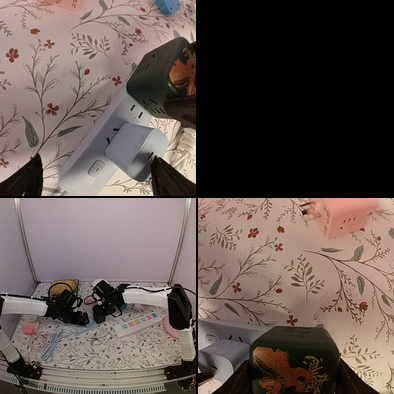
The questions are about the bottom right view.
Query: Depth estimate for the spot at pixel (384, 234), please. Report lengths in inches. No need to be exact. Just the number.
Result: 6
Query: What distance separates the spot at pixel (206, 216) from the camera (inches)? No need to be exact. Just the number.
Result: 7
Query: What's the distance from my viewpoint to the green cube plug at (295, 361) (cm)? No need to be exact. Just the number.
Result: 7
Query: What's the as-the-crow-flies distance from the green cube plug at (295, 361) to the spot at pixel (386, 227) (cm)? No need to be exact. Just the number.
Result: 21
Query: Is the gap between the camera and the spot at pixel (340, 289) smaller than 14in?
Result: yep
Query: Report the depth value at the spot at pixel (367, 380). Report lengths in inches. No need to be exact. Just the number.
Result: 6
